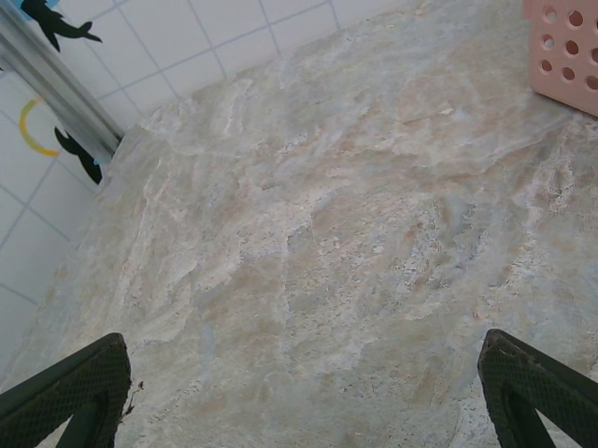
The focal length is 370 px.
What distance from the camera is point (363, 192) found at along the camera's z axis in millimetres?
240

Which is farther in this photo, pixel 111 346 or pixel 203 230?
pixel 203 230

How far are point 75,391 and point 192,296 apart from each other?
0.554 ft

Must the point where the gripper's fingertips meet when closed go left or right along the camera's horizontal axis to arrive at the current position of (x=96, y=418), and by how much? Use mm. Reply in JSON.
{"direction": "left", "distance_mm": 48}

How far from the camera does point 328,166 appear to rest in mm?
269

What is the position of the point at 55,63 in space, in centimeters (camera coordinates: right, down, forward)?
(-28.9, -19.6, 43.2)

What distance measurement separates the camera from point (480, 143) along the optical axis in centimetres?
22.7

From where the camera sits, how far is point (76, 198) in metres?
0.45

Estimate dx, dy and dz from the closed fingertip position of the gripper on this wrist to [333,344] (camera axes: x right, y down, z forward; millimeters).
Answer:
(16, 26, 87)

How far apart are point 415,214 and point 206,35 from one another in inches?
13.52

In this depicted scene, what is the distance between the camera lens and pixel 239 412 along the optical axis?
17.9cm

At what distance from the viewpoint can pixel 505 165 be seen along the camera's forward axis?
20.9cm

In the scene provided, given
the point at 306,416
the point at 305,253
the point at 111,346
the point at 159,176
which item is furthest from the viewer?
the point at 159,176

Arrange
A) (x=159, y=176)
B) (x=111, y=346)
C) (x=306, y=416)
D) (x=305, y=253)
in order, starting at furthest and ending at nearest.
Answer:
(x=159, y=176) > (x=305, y=253) > (x=306, y=416) > (x=111, y=346)

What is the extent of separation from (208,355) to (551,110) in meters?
0.25

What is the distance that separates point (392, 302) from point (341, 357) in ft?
0.12

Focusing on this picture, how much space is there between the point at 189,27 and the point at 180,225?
10.07 inches

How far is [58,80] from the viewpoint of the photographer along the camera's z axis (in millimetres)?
434

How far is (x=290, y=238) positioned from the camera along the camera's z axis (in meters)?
0.24

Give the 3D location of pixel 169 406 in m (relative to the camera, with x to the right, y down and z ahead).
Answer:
(-0.069, 0.097, 0.196)

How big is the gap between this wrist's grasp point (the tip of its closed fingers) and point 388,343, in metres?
0.09

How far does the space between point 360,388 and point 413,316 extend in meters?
0.04

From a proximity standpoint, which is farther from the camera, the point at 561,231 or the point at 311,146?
the point at 311,146

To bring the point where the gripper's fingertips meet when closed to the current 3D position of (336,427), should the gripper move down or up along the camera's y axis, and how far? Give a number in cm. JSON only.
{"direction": "down", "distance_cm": 5.4}

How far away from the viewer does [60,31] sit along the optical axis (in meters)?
0.41

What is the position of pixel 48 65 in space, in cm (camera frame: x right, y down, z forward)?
(-29.3, -19.0, 42.5)

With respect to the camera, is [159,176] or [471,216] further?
[159,176]
